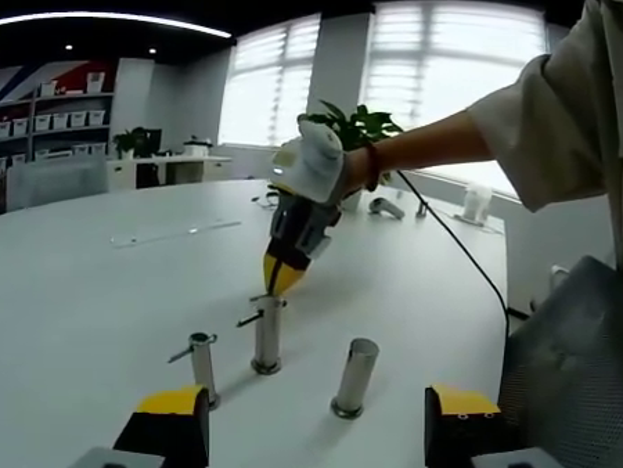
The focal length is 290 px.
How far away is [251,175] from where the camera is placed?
373.8 cm

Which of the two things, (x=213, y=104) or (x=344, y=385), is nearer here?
(x=344, y=385)

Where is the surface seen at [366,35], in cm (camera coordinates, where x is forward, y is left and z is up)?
(245.8, -54.5, 204.4)

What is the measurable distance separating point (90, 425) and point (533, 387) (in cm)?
40.0

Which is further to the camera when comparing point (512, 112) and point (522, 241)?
point (522, 241)

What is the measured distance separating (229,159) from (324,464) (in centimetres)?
349.7

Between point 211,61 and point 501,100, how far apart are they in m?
5.125

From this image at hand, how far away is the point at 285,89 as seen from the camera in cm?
328.6

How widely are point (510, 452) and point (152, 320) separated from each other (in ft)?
1.035

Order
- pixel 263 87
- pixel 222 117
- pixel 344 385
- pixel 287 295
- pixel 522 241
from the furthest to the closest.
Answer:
pixel 222 117 → pixel 263 87 → pixel 522 241 → pixel 287 295 → pixel 344 385

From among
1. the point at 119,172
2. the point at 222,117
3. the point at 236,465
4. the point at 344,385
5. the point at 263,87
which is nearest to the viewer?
the point at 236,465

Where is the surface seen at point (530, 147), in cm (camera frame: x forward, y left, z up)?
(22.9, -22.2, 9.5)

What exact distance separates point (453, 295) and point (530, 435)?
27.7 cm

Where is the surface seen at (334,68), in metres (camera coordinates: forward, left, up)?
(2.752, -0.237, 1.762)

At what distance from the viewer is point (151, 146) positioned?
3142mm

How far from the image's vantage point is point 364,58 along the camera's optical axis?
8.281 feet

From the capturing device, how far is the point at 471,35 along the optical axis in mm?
1863

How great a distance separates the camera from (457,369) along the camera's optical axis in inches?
9.93

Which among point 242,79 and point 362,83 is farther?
point 242,79

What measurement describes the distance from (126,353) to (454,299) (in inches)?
17.45

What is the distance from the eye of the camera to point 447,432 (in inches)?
2.67

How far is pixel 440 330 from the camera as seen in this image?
1.069ft

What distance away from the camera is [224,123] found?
13.349ft
